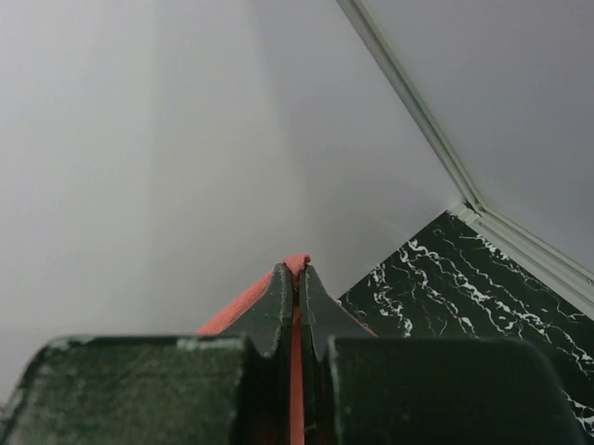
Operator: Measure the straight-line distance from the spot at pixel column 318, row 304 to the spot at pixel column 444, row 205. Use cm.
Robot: 89.5 cm or so.
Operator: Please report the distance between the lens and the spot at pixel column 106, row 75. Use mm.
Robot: Close to 613 mm.
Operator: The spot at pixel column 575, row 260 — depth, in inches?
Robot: Depth: 25.7 in.
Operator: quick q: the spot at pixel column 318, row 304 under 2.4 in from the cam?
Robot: No
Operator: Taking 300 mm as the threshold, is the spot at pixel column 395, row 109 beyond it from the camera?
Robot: Yes
